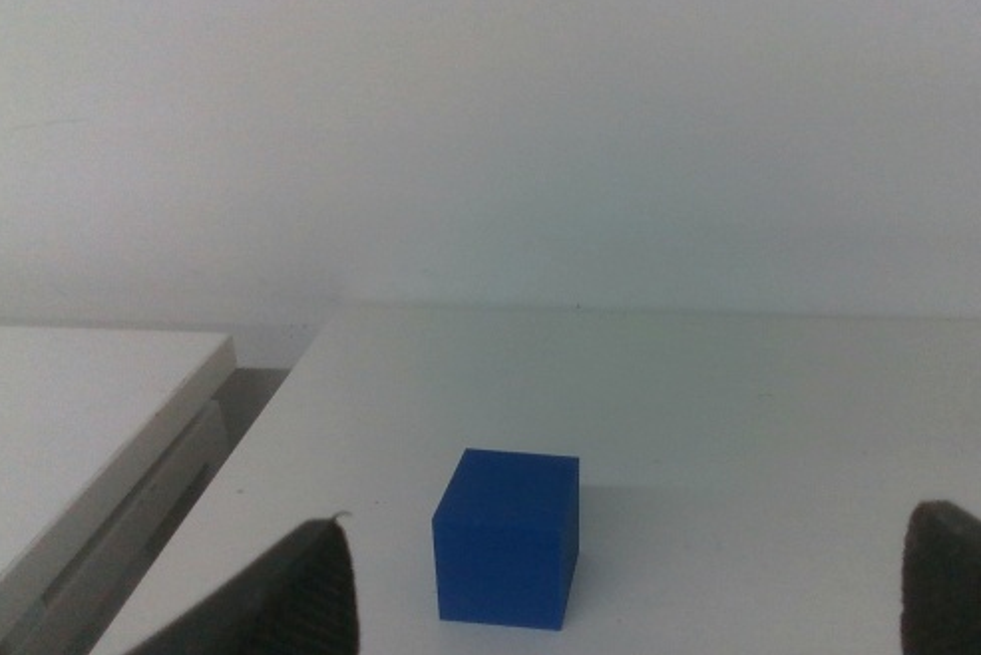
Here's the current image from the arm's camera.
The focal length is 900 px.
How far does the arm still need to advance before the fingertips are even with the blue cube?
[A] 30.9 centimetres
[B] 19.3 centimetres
[B]
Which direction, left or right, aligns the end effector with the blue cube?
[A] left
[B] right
[A]
